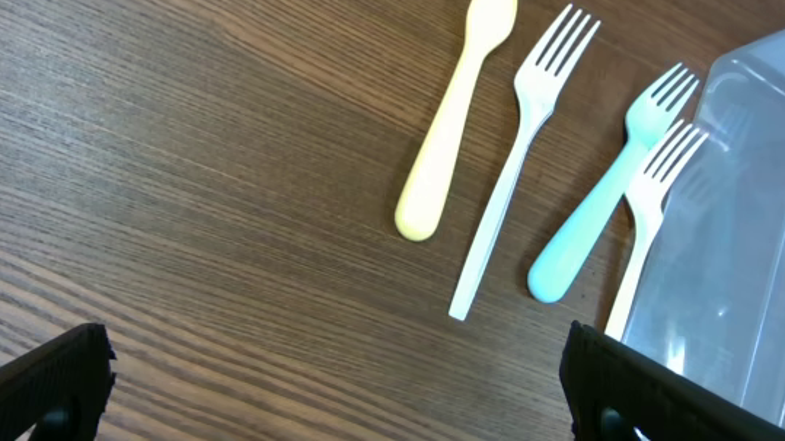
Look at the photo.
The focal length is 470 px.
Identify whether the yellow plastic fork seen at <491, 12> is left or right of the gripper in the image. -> right
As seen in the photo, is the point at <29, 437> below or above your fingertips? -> The point at <29, 437> appears below the fingertips in the photo.
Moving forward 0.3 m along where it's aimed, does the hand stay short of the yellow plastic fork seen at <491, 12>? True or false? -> false
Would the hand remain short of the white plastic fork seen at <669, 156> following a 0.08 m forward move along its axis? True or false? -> true
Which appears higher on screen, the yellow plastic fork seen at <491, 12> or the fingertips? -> In the photo, the yellow plastic fork seen at <491, 12> appears higher than the fingertips.
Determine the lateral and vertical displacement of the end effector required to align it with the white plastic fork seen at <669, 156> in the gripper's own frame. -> The gripper should go 0.190 m to the right and 0.034 m down.
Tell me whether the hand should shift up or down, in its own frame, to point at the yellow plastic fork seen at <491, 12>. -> You'd move up.
